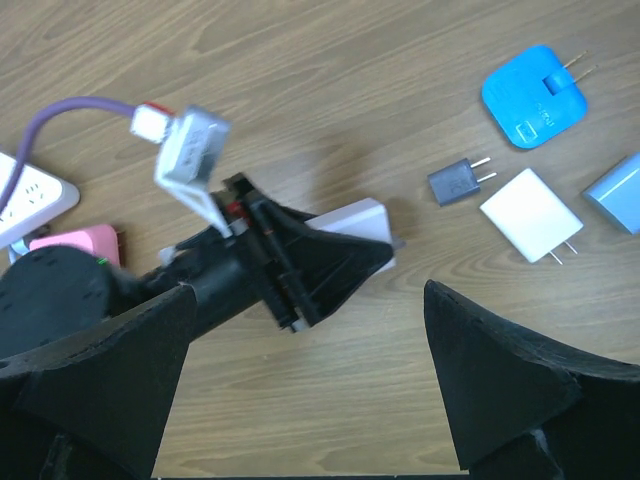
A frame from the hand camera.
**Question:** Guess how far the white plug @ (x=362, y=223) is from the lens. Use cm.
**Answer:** 28.6cm

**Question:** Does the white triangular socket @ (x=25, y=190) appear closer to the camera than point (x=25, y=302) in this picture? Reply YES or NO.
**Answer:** NO

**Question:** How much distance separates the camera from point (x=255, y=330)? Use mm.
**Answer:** 415mm

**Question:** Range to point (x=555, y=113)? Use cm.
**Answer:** 28.6cm

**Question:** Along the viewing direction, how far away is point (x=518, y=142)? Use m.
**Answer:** 0.297m

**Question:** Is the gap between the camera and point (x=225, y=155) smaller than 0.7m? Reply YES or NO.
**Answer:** YES

